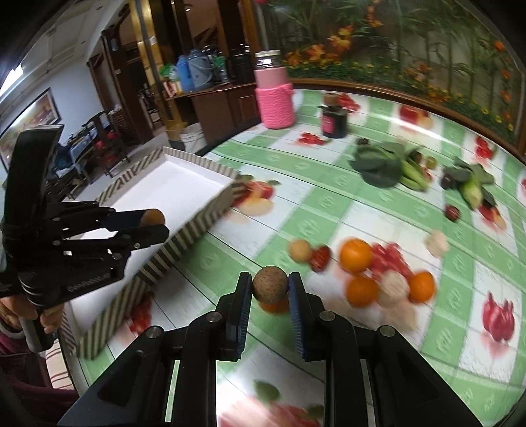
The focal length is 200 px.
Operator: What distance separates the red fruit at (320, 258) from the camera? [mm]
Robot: 184 mm
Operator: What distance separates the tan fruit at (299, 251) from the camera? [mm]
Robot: 189 mm
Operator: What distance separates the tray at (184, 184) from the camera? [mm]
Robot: 307 mm
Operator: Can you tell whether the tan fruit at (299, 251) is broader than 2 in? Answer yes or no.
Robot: No
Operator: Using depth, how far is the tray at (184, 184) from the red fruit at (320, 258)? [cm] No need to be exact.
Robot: 24 cm
